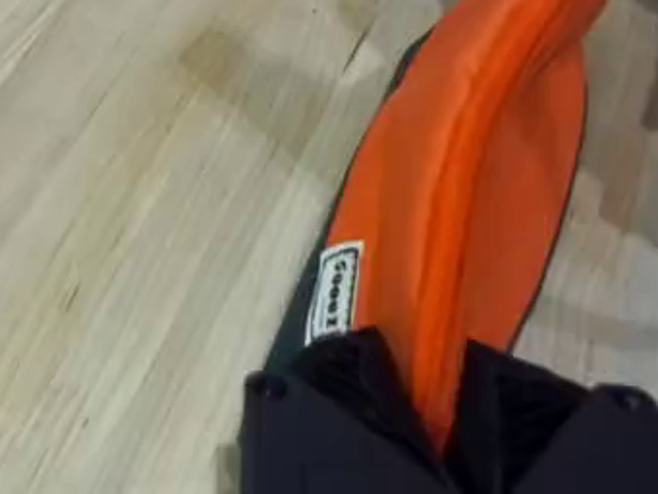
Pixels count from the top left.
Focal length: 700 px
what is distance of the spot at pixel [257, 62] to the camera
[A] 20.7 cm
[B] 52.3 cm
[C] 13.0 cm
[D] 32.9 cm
D
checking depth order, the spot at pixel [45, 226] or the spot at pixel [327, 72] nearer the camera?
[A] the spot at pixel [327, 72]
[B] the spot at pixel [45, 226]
B
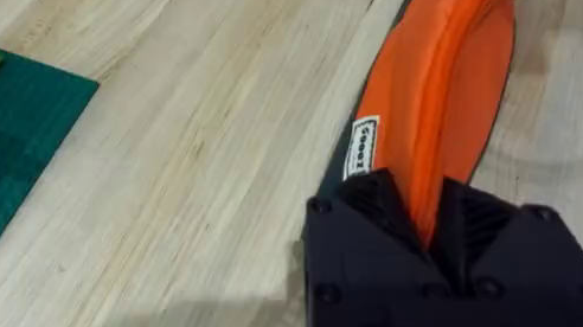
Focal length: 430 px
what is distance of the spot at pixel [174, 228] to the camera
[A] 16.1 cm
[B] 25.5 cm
B
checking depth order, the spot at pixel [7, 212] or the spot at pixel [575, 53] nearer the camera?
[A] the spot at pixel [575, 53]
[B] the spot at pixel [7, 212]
B
